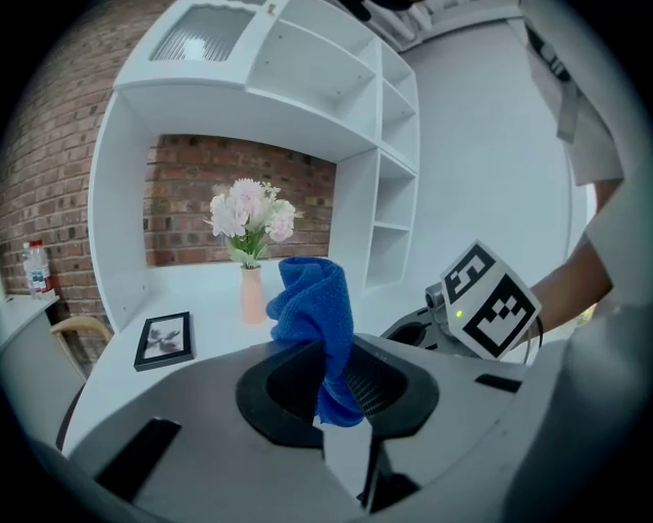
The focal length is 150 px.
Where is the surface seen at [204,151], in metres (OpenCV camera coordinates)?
(-0.434, -0.375, 0.378)

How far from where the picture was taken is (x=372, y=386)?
0.07m

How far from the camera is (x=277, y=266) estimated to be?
572mm

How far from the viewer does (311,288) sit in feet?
0.31

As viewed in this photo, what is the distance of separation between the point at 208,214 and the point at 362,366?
62.5cm

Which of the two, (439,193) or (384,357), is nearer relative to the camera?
(384,357)

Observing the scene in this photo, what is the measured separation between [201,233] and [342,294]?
60.1cm

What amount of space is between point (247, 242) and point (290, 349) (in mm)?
224

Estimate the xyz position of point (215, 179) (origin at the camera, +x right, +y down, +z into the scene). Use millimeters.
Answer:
(-401, -284, 432)

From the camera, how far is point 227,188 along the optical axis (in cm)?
46.4

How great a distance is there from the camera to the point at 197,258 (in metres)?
0.46

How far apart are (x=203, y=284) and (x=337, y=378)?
543mm

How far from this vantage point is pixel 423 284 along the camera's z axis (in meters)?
0.67

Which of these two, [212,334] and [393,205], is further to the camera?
[393,205]

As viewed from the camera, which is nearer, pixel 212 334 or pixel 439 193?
pixel 212 334

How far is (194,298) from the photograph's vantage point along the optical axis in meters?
0.36

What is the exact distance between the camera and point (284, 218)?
215mm

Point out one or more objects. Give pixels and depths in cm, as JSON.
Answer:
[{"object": "blue cloth", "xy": [310, 306], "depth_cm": 9.0}]
